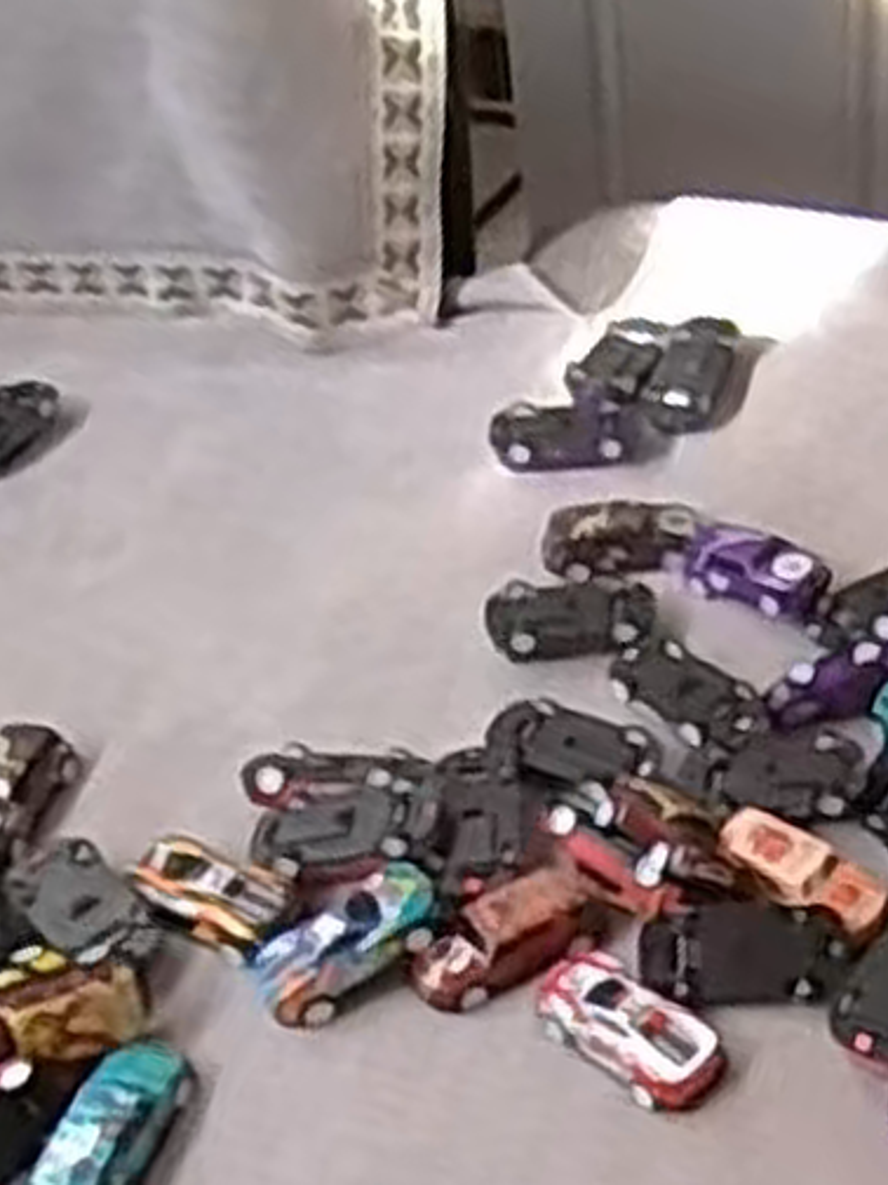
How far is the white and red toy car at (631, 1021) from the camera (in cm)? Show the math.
Edge pixels: (552, 968), (710, 1093)
Physical span ≈ 6.3 cm
Span in the image = √((710 - 552)² + (1093 - 968)²) = 201 px
Focal length ≈ 1890 px
Distance = focal length × physical span / span in the image = 1890 × 6.3 / 201 = 59.2 cm
